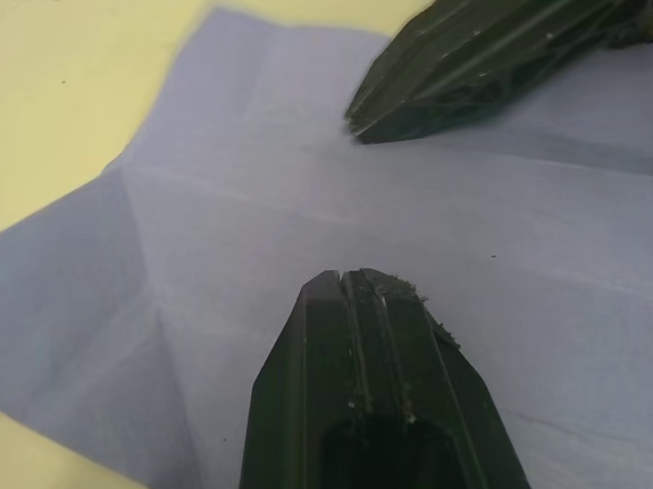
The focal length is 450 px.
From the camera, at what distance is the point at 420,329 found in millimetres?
67

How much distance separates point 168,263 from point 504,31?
0.087m

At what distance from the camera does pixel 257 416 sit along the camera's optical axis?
0.199 ft

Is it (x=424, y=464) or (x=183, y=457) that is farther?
(x=183, y=457)

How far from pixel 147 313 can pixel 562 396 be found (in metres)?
0.083

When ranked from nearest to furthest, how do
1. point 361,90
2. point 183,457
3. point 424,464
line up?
1. point 424,464
2. point 183,457
3. point 361,90

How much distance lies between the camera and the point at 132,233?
0.339 ft

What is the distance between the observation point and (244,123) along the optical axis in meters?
0.123

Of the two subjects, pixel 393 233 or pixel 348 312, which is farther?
pixel 393 233

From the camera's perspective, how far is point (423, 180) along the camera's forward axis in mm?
111

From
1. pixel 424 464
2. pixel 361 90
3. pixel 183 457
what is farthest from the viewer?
pixel 361 90

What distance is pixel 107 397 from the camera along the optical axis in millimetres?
82

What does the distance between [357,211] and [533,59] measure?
0.049 m

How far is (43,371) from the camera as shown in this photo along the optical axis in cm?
8.5

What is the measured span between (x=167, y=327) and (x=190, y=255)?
0.061ft

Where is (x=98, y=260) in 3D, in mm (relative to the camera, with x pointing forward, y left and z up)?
(99, 52, -4)

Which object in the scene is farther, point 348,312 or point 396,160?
point 396,160

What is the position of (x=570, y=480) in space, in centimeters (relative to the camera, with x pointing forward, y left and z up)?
(7.7, -4.2, -4.1)

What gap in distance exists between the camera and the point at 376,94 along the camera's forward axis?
0.108m

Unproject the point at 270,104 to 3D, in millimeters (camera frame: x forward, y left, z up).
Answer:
(126, 16, 39)

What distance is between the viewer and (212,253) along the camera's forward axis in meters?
0.105

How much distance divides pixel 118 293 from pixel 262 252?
0.033m

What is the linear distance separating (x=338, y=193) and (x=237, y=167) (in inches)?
1.10
